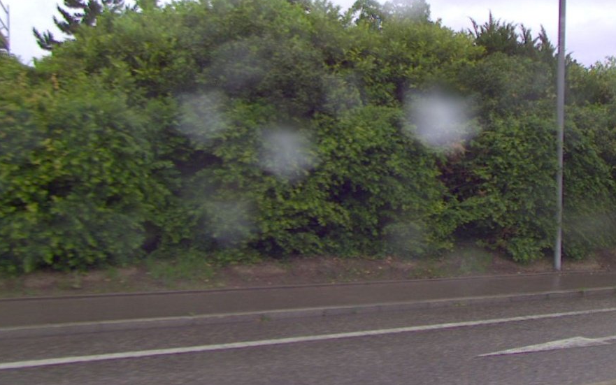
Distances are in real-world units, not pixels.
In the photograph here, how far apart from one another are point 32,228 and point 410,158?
648 cm

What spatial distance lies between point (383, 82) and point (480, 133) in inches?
97.3

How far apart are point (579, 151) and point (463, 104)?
2657 millimetres

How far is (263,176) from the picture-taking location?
11176 mm

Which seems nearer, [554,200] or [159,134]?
[159,134]

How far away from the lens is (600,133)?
14.9 m

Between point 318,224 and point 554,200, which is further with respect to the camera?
point 554,200

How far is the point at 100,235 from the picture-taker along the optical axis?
33.5 ft

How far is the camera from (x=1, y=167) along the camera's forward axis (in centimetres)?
935

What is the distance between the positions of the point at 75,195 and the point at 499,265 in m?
8.10

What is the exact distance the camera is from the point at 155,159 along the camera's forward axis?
10436 millimetres

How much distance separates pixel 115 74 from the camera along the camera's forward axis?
11.9 meters

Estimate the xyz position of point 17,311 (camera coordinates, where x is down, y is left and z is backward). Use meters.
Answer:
(1.51, 3.83, -9.28)

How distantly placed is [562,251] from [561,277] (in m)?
0.55

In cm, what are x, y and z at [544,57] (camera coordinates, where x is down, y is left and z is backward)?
(-313, -573, -1646)

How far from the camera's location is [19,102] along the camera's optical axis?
9678 mm

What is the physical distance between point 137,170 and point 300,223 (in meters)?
3.03

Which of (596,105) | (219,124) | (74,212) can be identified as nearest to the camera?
(74,212)

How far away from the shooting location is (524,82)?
1481cm

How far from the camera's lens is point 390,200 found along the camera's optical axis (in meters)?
12.5

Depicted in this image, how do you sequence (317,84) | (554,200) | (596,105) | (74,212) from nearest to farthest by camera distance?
(74,212) < (317,84) < (554,200) < (596,105)

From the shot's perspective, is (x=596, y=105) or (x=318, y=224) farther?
(x=596, y=105)

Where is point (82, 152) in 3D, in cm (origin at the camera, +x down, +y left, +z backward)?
(-54, 317, -988)
